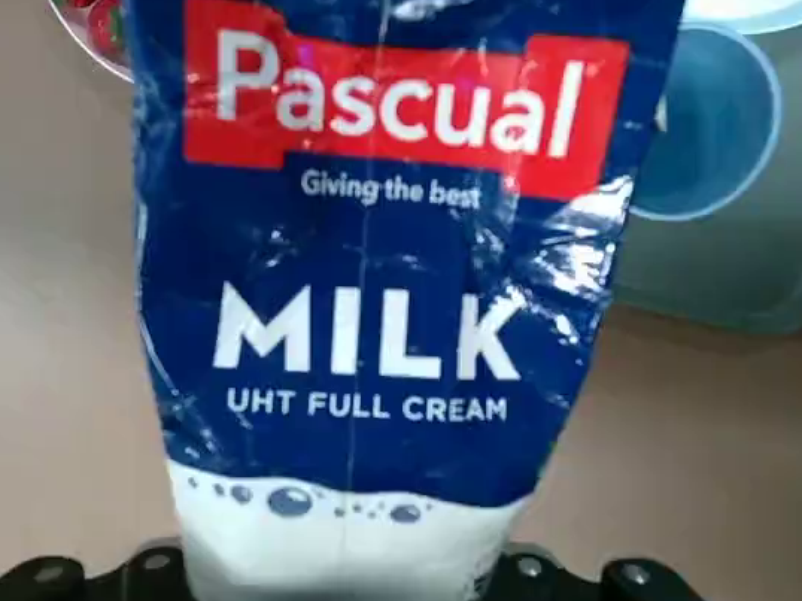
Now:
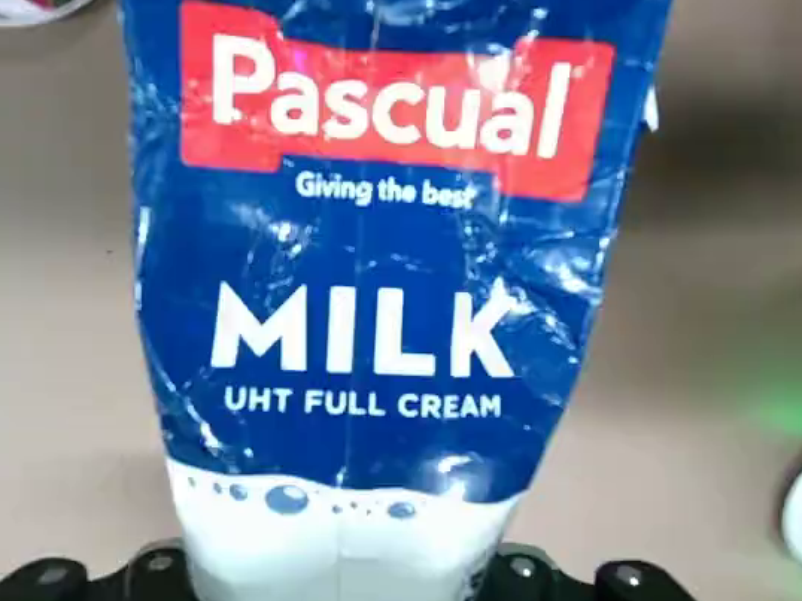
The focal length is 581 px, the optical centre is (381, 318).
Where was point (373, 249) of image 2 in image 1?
moved
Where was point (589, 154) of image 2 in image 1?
moved
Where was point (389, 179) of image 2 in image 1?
moved
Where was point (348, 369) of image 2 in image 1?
moved
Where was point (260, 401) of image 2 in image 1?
moved
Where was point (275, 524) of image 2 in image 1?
moved
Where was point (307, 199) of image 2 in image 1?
moved
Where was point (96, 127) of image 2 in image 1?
hidden
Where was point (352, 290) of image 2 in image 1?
moved
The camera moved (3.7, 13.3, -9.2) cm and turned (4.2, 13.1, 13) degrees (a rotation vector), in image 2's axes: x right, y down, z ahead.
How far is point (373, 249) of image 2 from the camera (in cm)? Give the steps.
Same point in image 1: it moved, so can't triangulate
Depth ≈ 7.6 cm
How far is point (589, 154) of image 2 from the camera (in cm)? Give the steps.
Same point in image 1: it moved, so can't triangulate
Depth ≈ 7.3 cm
